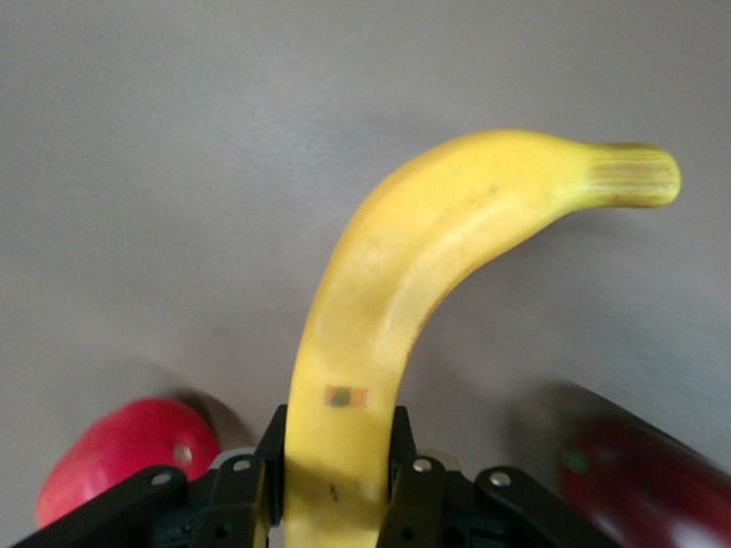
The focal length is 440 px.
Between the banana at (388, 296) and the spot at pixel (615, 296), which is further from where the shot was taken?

the spot at pixel (615, 296)

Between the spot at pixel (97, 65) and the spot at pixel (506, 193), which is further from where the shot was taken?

the spot at pixel (97, 65)

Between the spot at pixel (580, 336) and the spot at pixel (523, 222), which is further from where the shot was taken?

the spot at pixel (580, 336)

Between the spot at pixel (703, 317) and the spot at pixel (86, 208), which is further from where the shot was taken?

the spot at pixel (86, 208)

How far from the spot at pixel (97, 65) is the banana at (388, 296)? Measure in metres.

0.22 m

